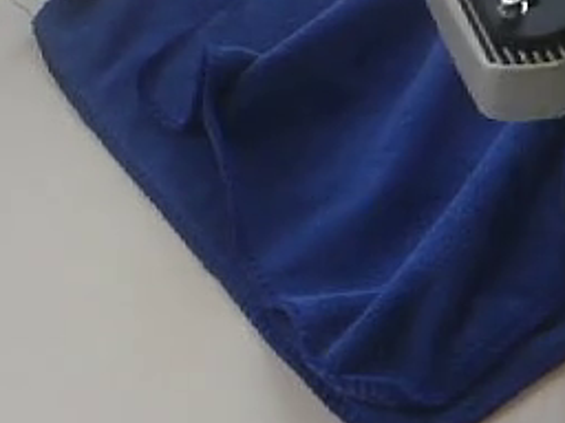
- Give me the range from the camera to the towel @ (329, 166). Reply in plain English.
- Depth: 0.420 meters.
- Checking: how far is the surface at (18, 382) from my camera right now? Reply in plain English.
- Estimated at 0.384 meters.
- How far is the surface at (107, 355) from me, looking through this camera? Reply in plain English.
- 0.386 meters from the camera.
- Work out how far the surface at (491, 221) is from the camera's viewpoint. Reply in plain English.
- Around 0.390 meters.
